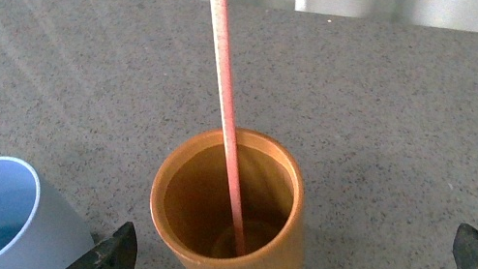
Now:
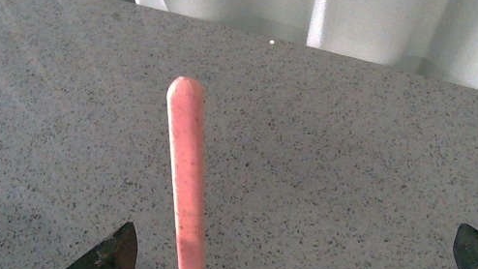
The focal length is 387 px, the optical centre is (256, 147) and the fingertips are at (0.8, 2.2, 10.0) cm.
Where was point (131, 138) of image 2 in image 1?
[164, 90]
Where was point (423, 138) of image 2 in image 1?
[391, 66]
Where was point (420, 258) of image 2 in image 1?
[393, 146]
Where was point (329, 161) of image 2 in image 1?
[319, 88]
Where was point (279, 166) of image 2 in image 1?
[280, 96]
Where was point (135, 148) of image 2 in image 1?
[168, 96]
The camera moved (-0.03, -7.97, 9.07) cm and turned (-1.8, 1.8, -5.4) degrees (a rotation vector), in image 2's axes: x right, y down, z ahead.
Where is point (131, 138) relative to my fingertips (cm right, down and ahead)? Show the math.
Match in image 1: (164, 90)
Lens distortion: small
With the camera's turn undone = (164, 90) rotated by (1.8, -1.8, 5.4) degrees = (157, 68)
Disparity in y = 68 - 138 = -70 px
Pixels from centre = 68 - 147 = -79 px
Depth = (focal length * move down - pixels from centre * move ahead) / disparity = (387 * (-7.97) - (-79) * 9.07) / (-70) = (-3084.39 - (-716.53)) / (-70) = -2367.86 / (-70) = 33.8 cm
Right of the camera = (x - centre x) * depth / focal length = (131 - 256) * 33.8 / 387 = -10.9 cm
Down from the camera = (y - centre y) * depth / focal length = (138 - 147) * 33.8 / 387 = -0.8 cm
From the fingertips = (right, down, depth) - fingertips = (-10.9, -0.8, 33.8) - (0.8, 2.2, 10.0) = (-11.7, -3.0, 23.8) cm
Between the fingers? no
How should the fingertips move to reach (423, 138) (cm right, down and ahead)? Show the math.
Match in image 1: (391, 66)
Lens distortion: small
With the camera's turn undone = (391, 66) rotated by (1.8, -1.8, 5.4) degrees = (386, 67)
Disparity in y = 67 - 138 = -71 px
Pixels from centre = 67 - 147 = -80 px
Depth = (focal length * move down - pixels from centre * move ahead) / disparity = (387 * (-7.97) - (-80) * 9.07) / (-71) = (-3084.39 - (-725.6)) / (-71) = -2358.79 / (-71) = 33.2 cm
Right of the camera = (x - centre x) * depth / focal length = (423 - 256) * 33.2 / 387 = 14.3 cm
Down from the camera = (y - centre y) * depth / focal length = (138 - 147) * 33.2 / 387 = -0.8 cm
From the fingertips = (right, down, depth) - fingertips = (14.3, -0.8, 33.2) - (0.8, 2.2, 10.0) = (13.5, -3.0, 23.2) cm
Between the fingers? no
